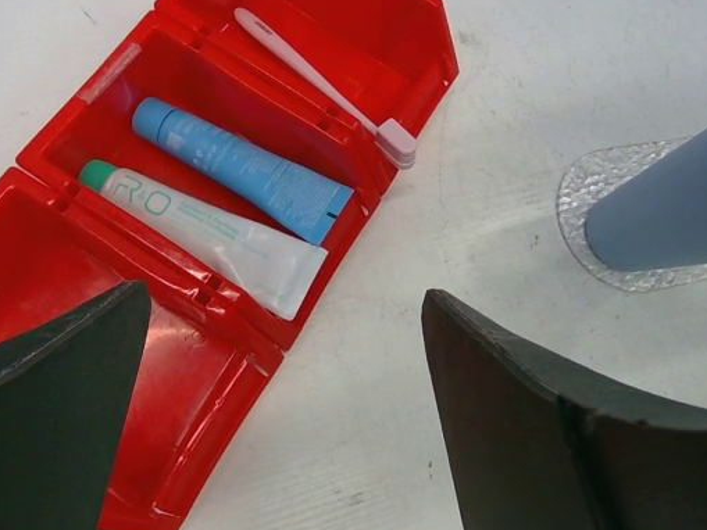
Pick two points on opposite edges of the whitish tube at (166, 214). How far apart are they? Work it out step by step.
True span: about 15.6 cm
Edges: (81, 172), (308, 286)
Span in the image = sqrt((308 - 81)^2 + (286 - 172)^2) = 254 px
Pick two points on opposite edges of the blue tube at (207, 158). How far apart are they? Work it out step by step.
True span: about 14.7 cm
Edges: (133, 123), (336, 218)
Span in the image = sqrt((336 - 133)^2 + (218 - 123)^2) = 224 px
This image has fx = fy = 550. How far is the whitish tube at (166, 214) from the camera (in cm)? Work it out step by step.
Distance from the camera = focal length * true span / span in the image = 550 * 15.6 / 254 = 33.8 cm
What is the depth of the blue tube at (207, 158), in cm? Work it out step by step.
Distance from the camera = focal length * true span / span in the image = 550 * 14.7 / 224 = 36.1 cm
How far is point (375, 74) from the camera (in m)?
0.417
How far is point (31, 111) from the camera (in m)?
0.370
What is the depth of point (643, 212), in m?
0.345
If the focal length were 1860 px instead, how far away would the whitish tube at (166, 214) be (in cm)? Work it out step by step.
Distance from the camera = focal length * true span / span in the image = 1860 * 15.6 / 254 = 114.2 cm
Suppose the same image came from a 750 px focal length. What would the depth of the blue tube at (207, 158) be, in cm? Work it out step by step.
Distance from the camera = focal length * true span / span in the image = 750 * 14.7 / 224 = 49.2 cm
